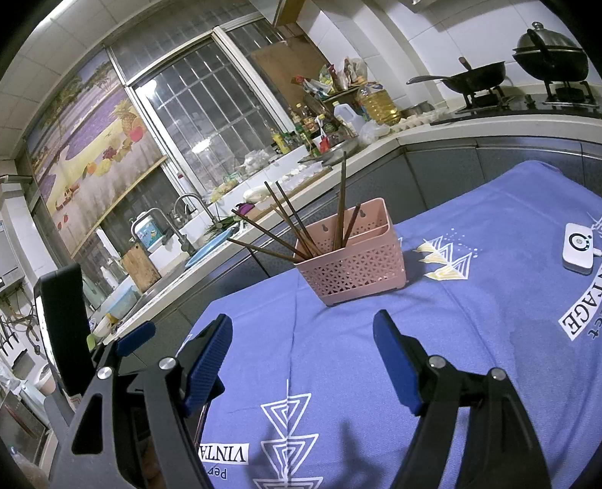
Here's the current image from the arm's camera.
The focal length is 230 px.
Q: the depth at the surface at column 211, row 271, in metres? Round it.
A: 0.81 metres.
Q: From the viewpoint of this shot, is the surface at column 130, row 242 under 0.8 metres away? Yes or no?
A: No
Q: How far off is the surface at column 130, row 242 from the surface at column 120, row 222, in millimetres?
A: approx 156 millimetres
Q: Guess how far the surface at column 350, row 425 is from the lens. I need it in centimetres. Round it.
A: 20 centimetres, roughly.
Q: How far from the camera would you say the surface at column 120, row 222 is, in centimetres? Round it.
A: Estimated at 119 centimetres.
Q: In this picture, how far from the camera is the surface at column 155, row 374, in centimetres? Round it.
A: Approximately 6 centimetres.
